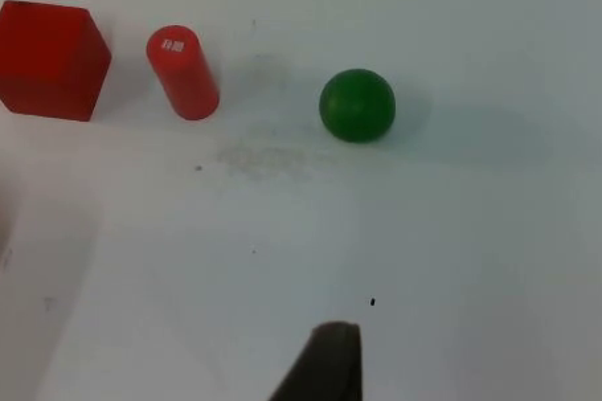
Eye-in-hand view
Question: Distance between the cube at column 45, row 62 and the ball at column 359, row 105 please
1) 2.0 inches 2) 6.9 inches 3) 3.8 inches
Answer: 2

Question: What's the actual width across the ball?
1) 1.7 inches 2) 0.8 inches 3) 1.2 inches
Answer: 1

Question: What depth does the camera see the cube at?
1) 17.8 inches 2) 38.3 inches
Answer: 1

